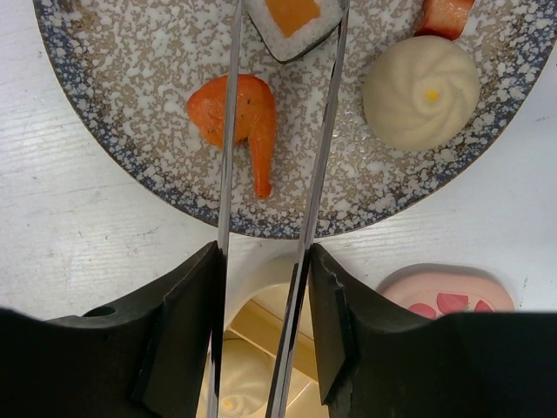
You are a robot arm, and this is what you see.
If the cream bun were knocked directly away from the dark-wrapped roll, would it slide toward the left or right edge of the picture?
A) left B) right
B)
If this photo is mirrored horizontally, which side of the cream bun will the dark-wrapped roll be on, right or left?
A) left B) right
B)
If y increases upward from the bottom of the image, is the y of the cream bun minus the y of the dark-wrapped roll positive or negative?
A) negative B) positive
A)
